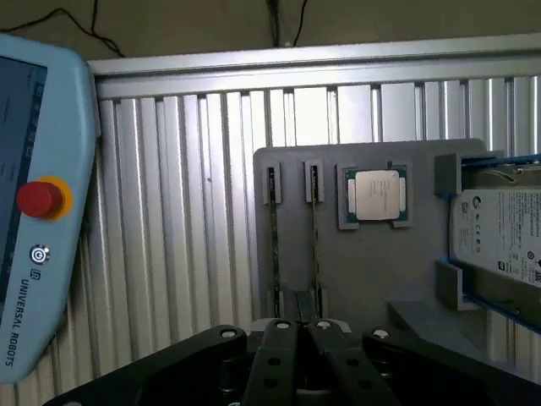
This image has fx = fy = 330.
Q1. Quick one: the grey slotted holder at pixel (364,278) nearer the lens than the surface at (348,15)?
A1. yes

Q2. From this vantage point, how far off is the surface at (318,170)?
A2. 27.5 cm, roughly.

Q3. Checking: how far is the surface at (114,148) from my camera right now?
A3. Around 31.1 cm.

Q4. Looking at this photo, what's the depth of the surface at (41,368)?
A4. About 32.5 cm from the camera.

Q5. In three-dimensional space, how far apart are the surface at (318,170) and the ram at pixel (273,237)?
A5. They're about 7.3 cm apart.

